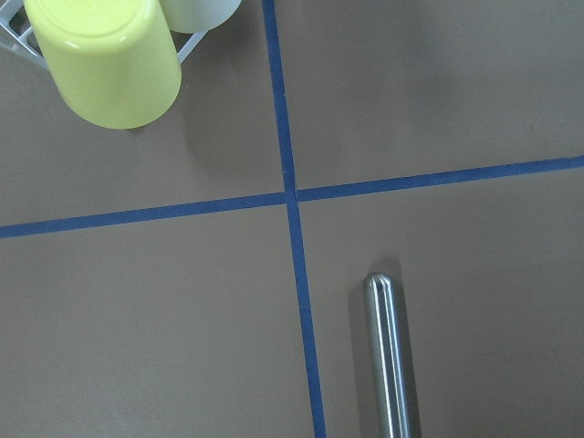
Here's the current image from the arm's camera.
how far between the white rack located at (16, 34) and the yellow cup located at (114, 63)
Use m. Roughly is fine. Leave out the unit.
0.21
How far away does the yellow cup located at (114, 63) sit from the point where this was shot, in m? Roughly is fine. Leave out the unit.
0.21
